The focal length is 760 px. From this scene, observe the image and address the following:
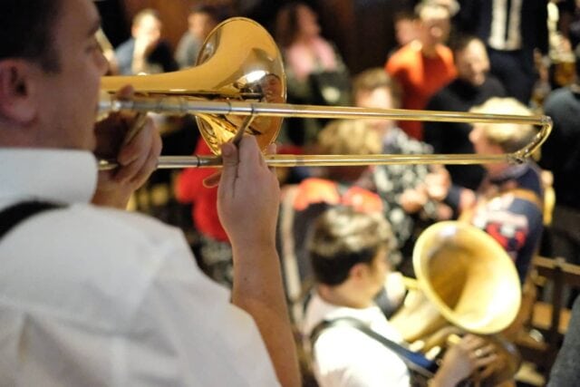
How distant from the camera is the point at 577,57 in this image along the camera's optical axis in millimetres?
2787

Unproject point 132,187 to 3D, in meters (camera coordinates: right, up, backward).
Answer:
(-0.19, 0.01, -0.89)

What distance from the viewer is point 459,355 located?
1528mm

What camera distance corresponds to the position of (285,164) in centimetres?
104

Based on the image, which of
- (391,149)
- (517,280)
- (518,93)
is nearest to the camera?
(517,280)

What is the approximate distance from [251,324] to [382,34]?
373 cm

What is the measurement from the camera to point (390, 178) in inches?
98.3

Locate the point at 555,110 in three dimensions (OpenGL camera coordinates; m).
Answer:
(0.95, 0.30, -2.71)

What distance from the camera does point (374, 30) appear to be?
4207 millimetres

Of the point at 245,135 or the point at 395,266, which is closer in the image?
the point at 245,135

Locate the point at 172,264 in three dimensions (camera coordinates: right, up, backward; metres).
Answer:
(-0.09, -0.06, -0.59)

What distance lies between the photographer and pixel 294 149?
2.77 metres

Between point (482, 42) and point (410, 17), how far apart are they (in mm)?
392

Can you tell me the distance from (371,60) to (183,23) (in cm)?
107

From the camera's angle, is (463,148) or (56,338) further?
(463,148)

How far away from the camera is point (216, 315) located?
63 cm

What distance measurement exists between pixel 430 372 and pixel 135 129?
917 mm

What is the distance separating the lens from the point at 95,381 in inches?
23.3

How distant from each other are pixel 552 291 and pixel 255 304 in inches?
66.9

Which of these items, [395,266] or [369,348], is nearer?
[369,348]

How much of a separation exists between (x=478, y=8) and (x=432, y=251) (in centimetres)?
209

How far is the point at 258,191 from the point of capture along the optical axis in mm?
852

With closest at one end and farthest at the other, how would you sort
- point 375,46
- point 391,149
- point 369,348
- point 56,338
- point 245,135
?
point 56,338 < point 245,135 < point 369,348 < point 391,149 < point 375,46
